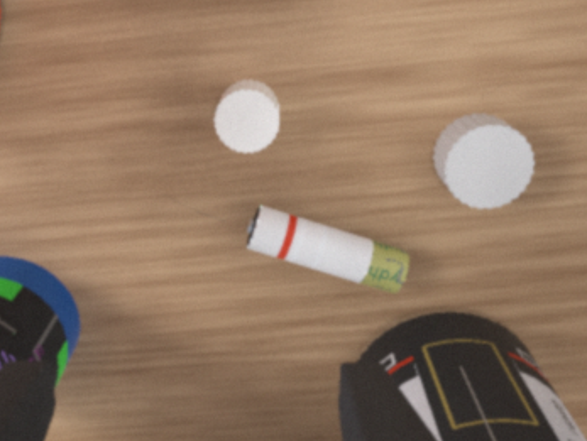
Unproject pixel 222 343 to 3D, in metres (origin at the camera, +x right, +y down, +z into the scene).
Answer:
(-0.025, 0.043, 0.235)

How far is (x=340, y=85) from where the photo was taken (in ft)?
0.664

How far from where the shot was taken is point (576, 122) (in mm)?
209

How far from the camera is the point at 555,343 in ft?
0.780

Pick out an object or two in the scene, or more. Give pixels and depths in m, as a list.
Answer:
- cap [247,115]: 0.189 m
- battery [327,249]: 0.207 m

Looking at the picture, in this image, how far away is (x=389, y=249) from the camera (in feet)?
0.701

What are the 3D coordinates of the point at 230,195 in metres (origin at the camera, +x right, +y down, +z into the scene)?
(-0.020, -0.008, 0.215)

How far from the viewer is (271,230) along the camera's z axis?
20.5 cm

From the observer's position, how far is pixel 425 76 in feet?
0.663

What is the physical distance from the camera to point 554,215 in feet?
0.722

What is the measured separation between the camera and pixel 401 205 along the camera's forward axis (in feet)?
0.713
